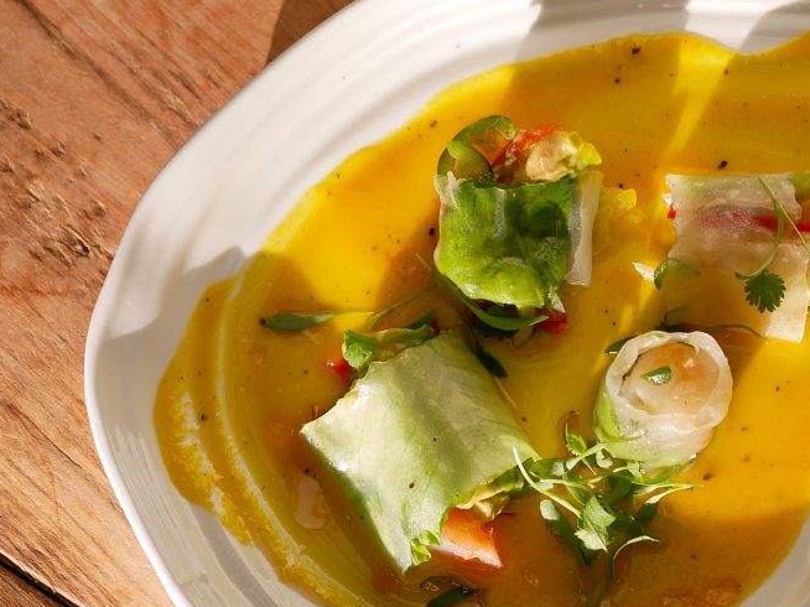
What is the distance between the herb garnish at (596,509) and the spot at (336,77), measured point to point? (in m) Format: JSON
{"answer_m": 0.132}
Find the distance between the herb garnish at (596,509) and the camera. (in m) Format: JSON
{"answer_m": 0.411}
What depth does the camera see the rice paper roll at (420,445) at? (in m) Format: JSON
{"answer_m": 0.410}
